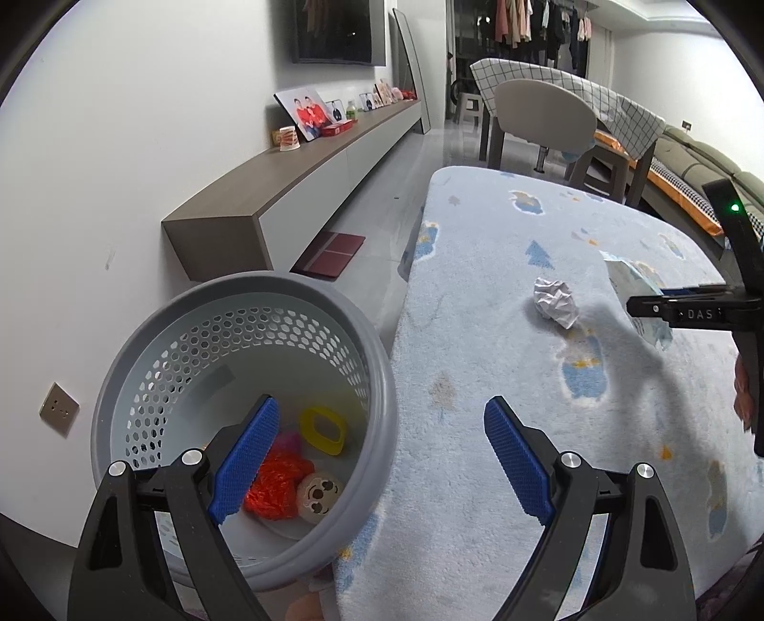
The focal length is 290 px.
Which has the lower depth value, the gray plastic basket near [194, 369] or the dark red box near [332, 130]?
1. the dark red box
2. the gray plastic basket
2
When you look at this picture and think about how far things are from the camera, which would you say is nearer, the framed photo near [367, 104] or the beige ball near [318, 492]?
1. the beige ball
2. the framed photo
1
